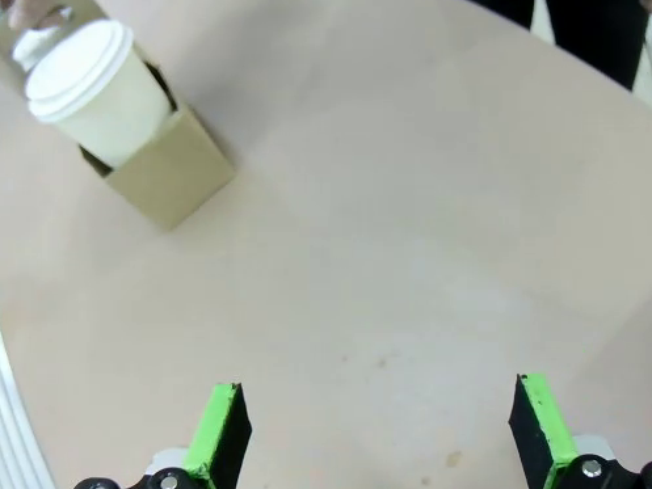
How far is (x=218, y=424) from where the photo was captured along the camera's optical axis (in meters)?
0.12

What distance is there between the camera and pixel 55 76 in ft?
0.93

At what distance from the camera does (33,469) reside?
1.693 feet

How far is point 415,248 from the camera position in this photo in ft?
1.11

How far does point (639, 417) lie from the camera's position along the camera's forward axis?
24.3 cm

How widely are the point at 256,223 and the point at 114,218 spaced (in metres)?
0.17

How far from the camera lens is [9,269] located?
0.48m

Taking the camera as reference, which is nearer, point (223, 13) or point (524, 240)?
point (524, 240)

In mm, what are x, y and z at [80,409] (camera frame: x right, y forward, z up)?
(-220, 369, -143)

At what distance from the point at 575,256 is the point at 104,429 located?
0.39 metres

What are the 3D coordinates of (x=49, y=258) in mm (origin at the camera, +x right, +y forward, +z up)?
(-301, 460, -12)

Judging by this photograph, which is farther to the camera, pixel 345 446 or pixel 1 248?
pixel 1 248

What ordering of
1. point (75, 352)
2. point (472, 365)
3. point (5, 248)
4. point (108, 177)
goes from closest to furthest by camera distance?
point (472, 365), point (108, 177), point (75, 352), point (5, 248)

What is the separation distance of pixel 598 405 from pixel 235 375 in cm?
25.3

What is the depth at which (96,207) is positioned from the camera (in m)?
0.47

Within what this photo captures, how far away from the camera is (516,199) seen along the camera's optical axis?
331mm

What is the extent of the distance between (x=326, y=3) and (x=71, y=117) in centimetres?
32.7

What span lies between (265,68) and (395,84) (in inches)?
5.68

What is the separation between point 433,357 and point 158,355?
0.716 feet

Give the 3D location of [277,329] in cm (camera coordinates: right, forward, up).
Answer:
(-3.6, 34.4, -6.2)

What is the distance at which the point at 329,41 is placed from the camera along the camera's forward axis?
46.3 cm

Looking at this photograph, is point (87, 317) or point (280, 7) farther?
point (280, 7)

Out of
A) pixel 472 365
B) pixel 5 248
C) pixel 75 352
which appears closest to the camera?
pixel 472 365
